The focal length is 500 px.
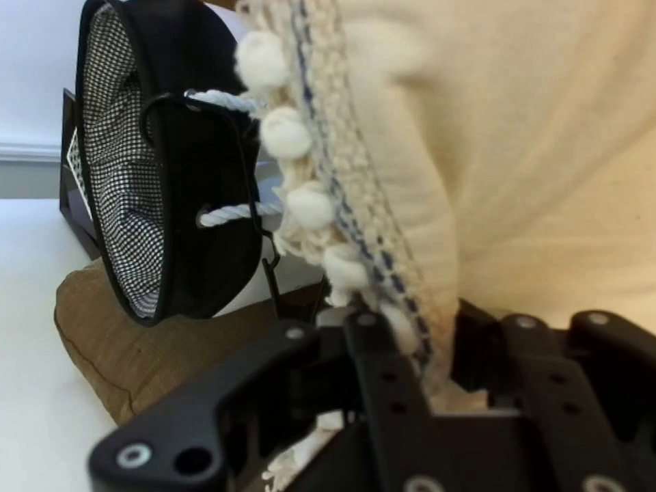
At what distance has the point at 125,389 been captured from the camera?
2.635 feet

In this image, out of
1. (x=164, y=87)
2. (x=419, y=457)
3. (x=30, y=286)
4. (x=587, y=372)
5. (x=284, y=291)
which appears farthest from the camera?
(x=30, y=286)

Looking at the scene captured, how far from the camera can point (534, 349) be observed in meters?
0.12

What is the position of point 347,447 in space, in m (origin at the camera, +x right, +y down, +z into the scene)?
(0.003, 0.035, 0.088)

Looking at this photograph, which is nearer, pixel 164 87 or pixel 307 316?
pixel 164 87

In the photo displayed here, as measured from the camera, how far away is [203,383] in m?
0.10

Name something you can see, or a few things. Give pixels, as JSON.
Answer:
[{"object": "pillow", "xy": [570, 171]}]

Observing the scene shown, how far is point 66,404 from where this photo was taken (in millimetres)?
948

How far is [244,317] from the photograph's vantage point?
0.74 metres

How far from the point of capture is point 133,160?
71.6 centimetres

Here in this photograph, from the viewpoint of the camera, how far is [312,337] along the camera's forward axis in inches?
4.69

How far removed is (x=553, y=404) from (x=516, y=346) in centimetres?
2.4

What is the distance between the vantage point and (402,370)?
0.10 metres

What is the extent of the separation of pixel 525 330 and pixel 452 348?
2.0 centimetres

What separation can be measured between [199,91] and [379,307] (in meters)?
0.41

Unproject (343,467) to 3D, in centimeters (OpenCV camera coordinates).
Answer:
(0.2, 3.7, 8.3)

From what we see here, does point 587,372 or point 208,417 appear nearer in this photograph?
point 208,417

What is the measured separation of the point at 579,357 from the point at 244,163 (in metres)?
0.43
